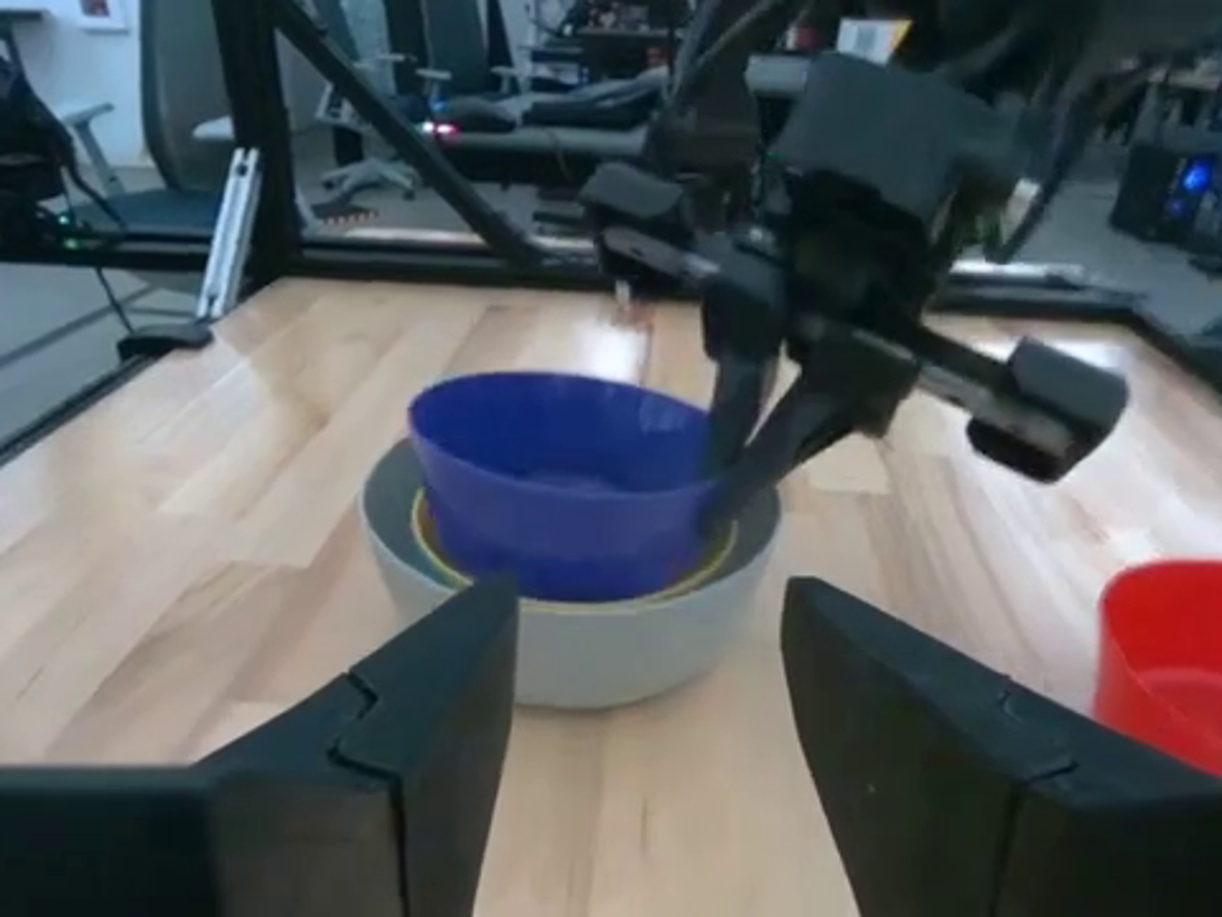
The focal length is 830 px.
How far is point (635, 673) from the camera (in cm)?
28.4
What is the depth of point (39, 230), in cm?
72.8
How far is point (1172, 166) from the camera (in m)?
3.65
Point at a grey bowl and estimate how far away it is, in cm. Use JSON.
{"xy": [604, 653], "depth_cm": 27.5}
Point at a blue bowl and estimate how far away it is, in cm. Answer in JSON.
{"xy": [558, 457], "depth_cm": 35.9}
